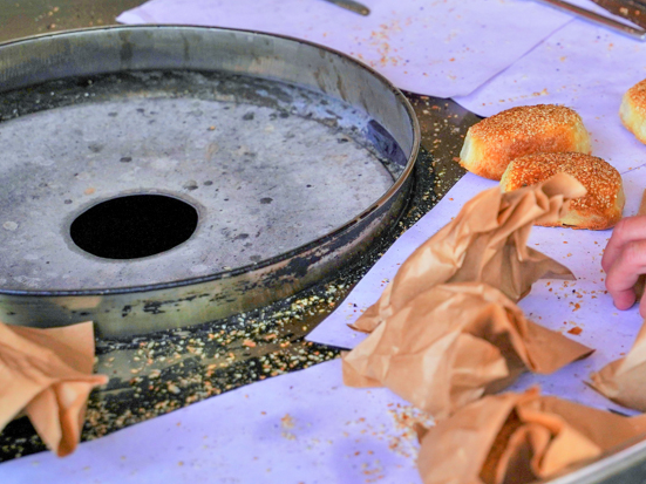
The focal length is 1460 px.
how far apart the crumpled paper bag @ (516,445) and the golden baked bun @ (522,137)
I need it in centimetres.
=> roughly 35.4 centimetres
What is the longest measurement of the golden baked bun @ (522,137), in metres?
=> roughly 0.100 metres
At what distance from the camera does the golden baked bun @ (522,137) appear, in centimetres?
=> roughly 113.5 centimetres
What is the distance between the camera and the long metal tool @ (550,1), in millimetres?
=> roughly 1386 millimetres
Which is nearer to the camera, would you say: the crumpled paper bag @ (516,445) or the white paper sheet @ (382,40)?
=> the crumpled paper bag
